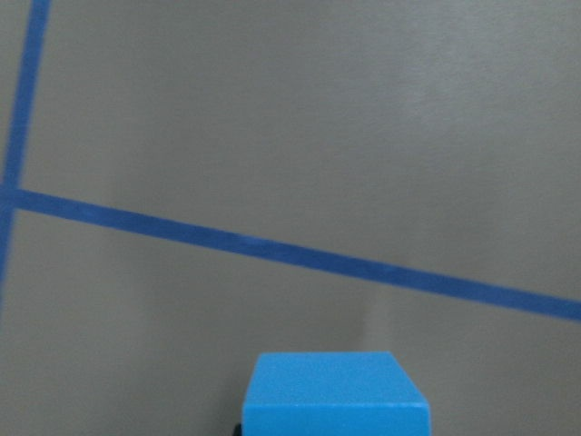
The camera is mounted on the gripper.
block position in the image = (337,396)
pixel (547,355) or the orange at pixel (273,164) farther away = Not visible
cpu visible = N
